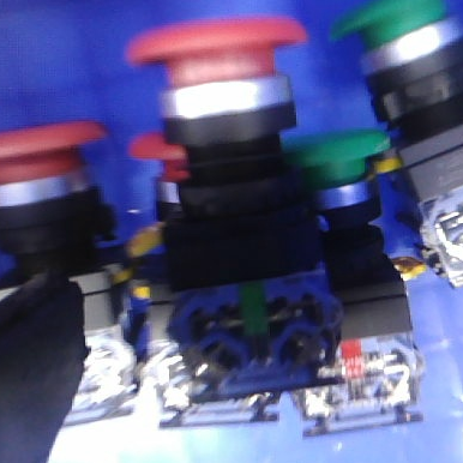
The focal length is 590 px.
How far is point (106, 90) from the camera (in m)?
0.17
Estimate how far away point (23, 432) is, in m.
0.09
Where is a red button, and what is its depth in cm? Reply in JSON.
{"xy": [38, 152], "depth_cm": 14.5}
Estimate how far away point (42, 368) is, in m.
0.09
